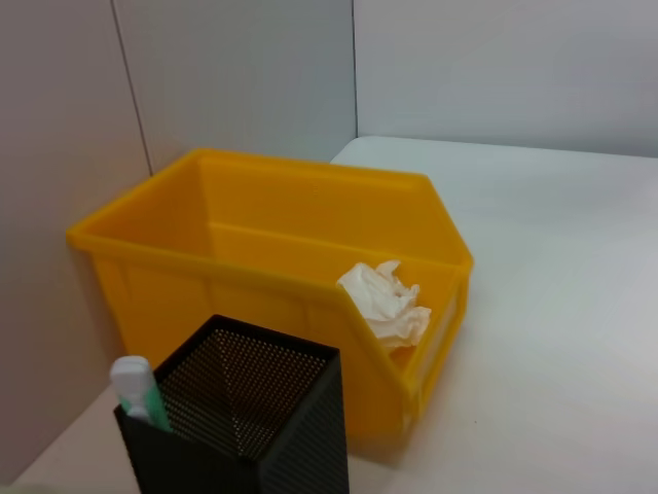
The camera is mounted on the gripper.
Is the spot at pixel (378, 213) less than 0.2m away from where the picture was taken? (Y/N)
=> N.
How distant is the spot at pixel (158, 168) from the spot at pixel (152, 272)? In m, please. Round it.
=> 0.11m.
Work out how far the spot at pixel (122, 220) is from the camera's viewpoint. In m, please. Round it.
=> 0.41m.
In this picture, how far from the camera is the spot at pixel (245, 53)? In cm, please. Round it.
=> 53cm.
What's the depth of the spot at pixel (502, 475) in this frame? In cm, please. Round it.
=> 35cm.
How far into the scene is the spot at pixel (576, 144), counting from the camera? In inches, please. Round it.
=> 29in.
